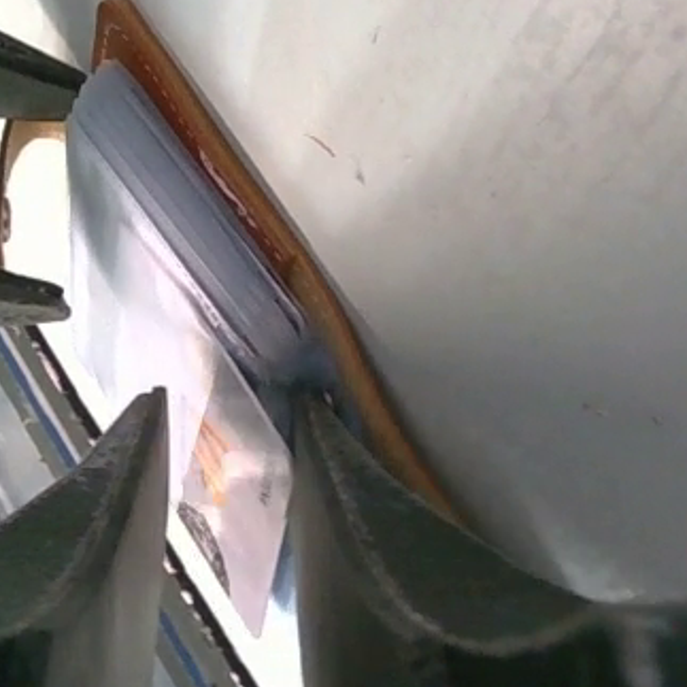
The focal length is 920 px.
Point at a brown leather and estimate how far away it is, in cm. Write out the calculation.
Pixel: (126, 45)
Endpoints: (98, 15), (452, 507)
Apparent size = √((452 − 98)² + (507 − 15)²) = 606 px
Physical size ≈ 10.1 cm
Distance from the camera = focal length × physical size ÷ apparent size = 920 × 10.1 ÷ 606 = 15.3 cm
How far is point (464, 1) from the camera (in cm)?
8.9
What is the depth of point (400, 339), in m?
0.128
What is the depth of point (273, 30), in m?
0.121
